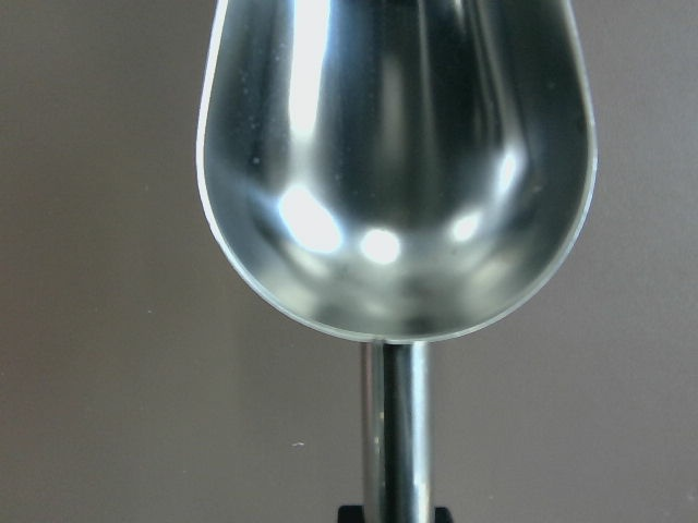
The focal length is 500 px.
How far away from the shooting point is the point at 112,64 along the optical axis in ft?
0.74

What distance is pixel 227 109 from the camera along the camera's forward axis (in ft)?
0.40

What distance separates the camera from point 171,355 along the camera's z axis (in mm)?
236

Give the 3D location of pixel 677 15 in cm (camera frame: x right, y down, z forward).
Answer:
(14.0, -10.5, 21.5)

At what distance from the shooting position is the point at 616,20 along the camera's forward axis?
0.22m

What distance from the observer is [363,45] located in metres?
0.12

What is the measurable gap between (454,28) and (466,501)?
0.20 m

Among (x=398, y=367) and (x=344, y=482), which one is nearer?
(x=398, y=367)

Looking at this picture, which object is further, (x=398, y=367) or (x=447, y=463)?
(x=447, y=463)

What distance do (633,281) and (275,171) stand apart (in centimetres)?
17.8

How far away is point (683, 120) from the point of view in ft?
0.71

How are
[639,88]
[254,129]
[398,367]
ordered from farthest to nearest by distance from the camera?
[639,88] > [254,129] > [398,367]

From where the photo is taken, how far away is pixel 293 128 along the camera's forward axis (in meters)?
0.12

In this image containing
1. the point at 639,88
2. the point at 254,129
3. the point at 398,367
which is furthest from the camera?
the point at 639,88

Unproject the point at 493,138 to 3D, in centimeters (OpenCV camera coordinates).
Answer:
(3.6, -3.0, 12.6)

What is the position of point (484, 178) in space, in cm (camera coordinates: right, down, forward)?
(3.4, -2.1, 12.7)

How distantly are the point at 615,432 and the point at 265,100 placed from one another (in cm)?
21.2

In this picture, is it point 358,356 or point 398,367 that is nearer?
point 398,367

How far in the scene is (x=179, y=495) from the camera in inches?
9.48

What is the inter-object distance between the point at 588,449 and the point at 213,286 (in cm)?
18.8

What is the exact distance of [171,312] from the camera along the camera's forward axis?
234 millimetres

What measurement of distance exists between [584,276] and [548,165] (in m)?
0.11

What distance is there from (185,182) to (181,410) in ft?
0.35
